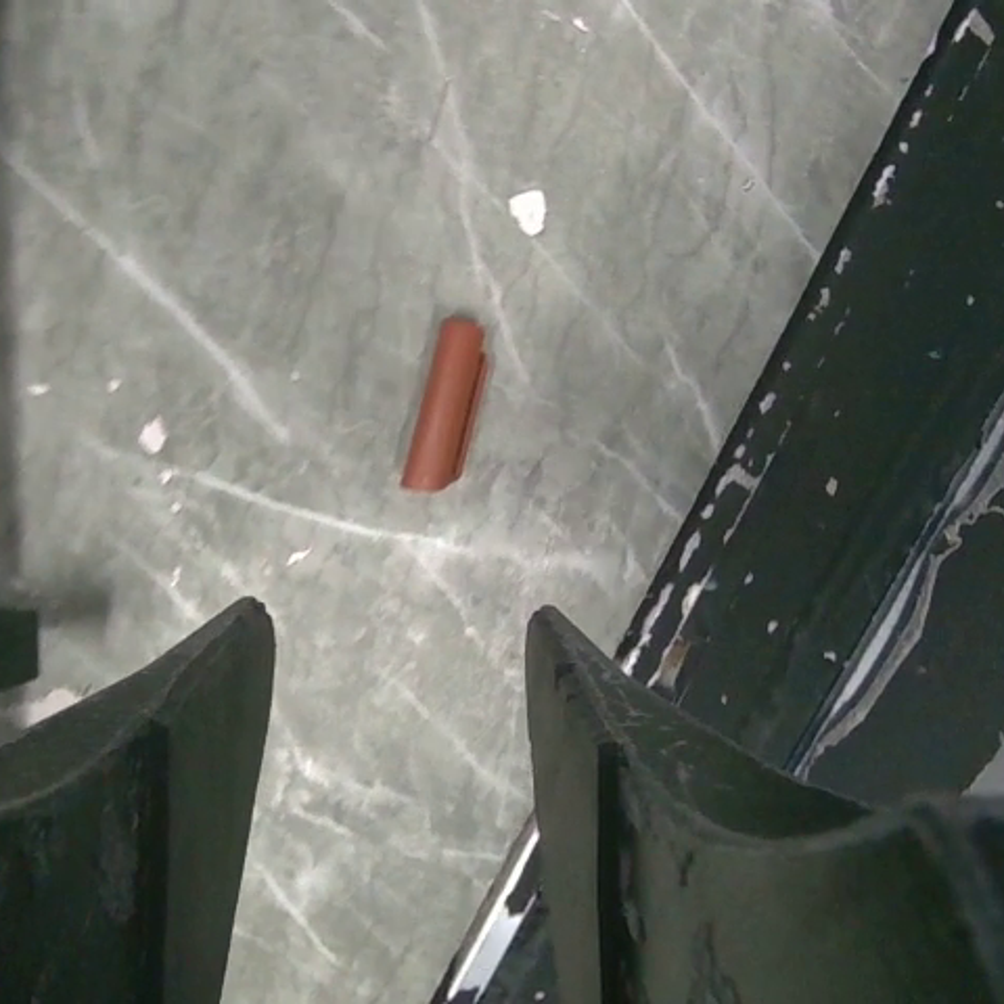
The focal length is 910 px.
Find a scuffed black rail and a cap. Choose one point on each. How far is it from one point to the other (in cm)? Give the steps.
Scuffed black rail: pixel (971, 419), depth ≈ 23.9 cm
Cap: pixel (446, 400), depth ≈ 21.8 cm
Offset across the image ≈ 14.0 cm
Depth offset = 23.9 − 21.8 = 2.1 cm
Straight-line distance = √(offset across the image² + depth offset²) = √(14.0² + 2.1²) = 14.2 cm
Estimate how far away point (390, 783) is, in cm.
24.9
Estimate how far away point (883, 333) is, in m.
0.23
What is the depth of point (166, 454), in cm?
22.3
